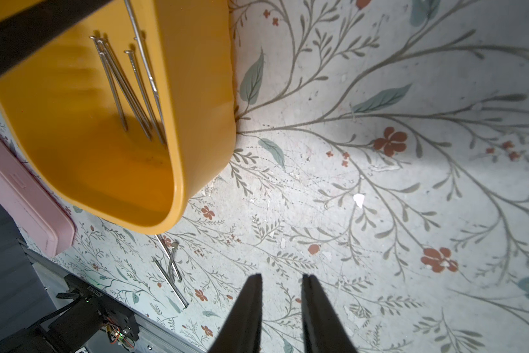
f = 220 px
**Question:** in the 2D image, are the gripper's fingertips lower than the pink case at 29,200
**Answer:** yes

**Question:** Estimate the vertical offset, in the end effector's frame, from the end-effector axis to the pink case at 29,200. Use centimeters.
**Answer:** down 9.8 cm

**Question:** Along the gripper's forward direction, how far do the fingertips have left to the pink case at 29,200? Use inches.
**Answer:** 7.6 in

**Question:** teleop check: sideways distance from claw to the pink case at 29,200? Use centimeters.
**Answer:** left 37.6 cm

